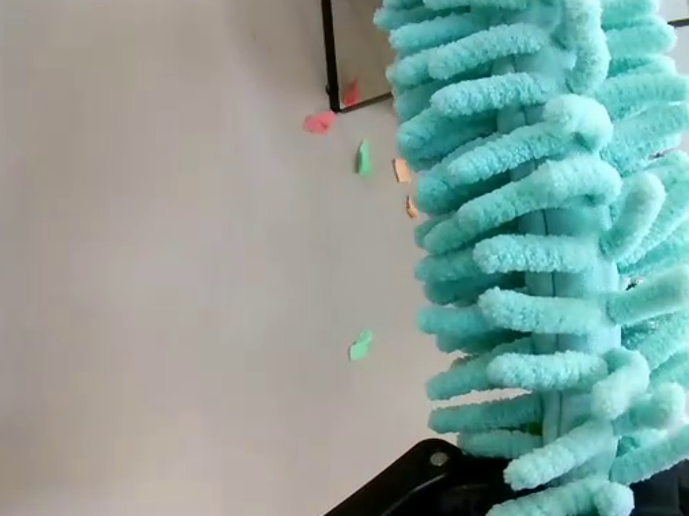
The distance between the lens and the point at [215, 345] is 37.1 cm.
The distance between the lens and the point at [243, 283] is 40.2 cm.
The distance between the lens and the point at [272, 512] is 39.2 cm.
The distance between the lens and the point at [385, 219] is 58.2 cm.
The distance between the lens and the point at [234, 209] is 39.7 cm.
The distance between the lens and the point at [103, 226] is 30.1 cm.
